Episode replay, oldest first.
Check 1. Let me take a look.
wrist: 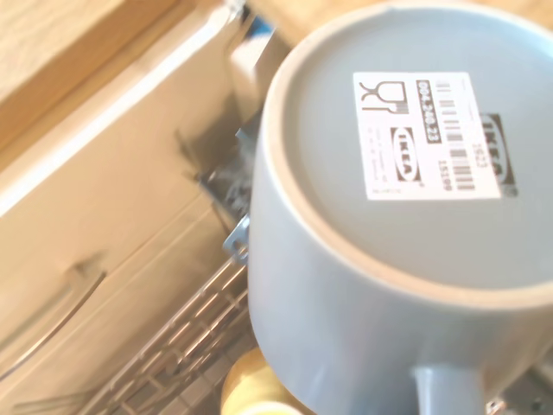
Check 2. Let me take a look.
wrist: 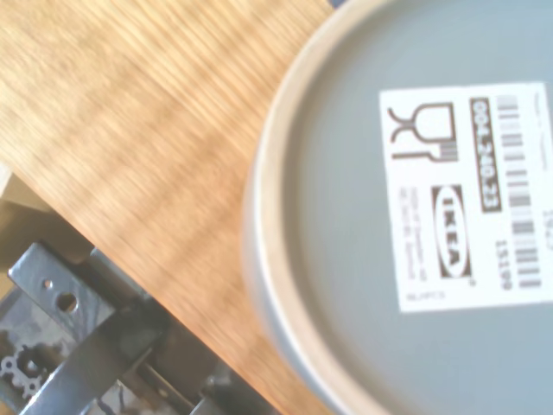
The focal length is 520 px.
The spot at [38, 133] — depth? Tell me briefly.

Maybe 6.5 inches.

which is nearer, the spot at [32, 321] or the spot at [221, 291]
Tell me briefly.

The spot at [221, 291], by the look of it.

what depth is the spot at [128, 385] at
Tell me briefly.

9.0 inches or so.

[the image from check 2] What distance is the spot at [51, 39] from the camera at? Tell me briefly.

I'd say 6.7 inches.

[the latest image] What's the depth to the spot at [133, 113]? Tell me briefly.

The spot at [133, 113] sits about 6.6 inches away.

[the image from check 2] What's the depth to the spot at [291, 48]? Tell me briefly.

Maybe 6.7 inches.

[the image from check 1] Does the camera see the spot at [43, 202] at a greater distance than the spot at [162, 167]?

no

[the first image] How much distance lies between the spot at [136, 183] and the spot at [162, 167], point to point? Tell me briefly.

About 0.9 inches apart.

